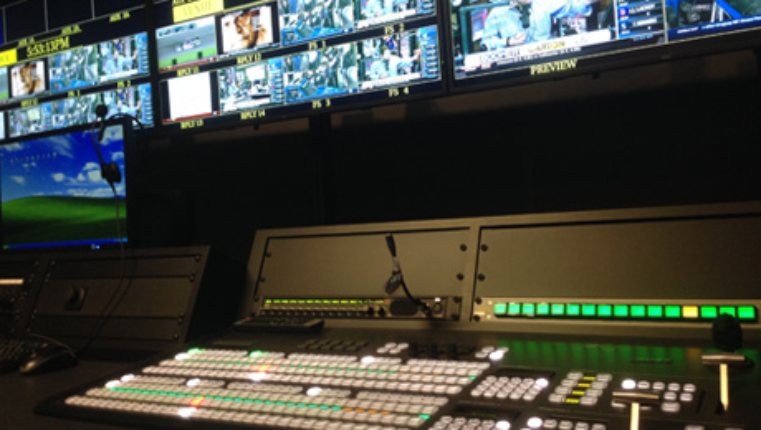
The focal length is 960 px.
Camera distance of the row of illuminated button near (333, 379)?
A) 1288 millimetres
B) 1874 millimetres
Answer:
B)
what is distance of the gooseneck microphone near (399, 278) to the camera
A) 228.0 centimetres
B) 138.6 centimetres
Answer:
A)
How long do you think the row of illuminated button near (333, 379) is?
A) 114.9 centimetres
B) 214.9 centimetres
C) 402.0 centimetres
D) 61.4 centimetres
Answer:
D)
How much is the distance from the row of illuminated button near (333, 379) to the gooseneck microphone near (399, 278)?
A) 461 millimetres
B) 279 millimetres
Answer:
A)
